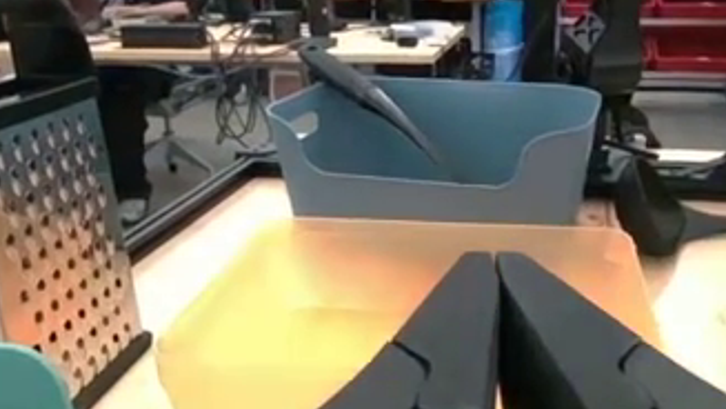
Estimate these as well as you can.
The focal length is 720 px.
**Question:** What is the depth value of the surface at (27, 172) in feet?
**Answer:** 1.3 feet.

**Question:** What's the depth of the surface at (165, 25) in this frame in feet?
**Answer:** 7.7 feet.

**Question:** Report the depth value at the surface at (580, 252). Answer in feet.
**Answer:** 1.6 feet.

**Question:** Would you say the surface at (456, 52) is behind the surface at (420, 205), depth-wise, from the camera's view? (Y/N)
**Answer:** Y.

